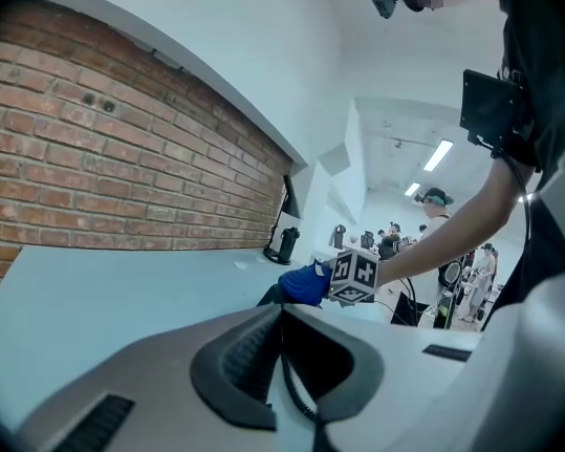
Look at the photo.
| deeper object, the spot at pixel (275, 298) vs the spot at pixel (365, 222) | The spot at pixel (365, 222). |
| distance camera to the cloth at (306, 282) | 0.366 metres. |
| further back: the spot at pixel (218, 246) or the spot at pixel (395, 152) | The spot at pixel (395, 152). |
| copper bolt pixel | No copper bolt in view. |
